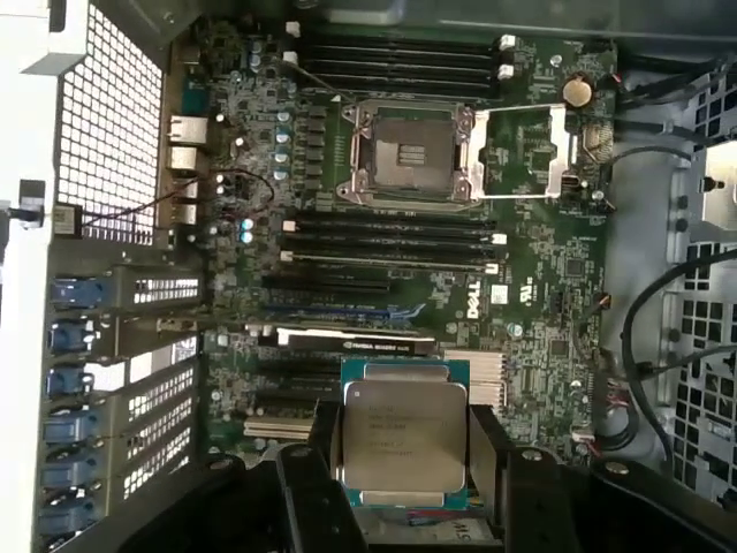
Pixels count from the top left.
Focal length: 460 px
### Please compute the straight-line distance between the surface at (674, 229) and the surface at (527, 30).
Just about 0.183 metres.

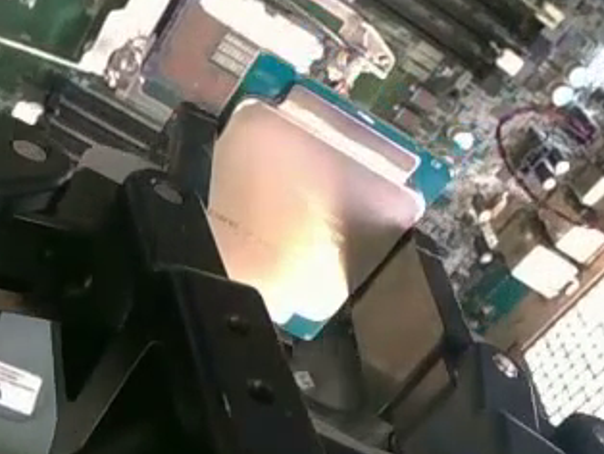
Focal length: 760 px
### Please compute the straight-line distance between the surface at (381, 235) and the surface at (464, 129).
Just about 0.167 metres.

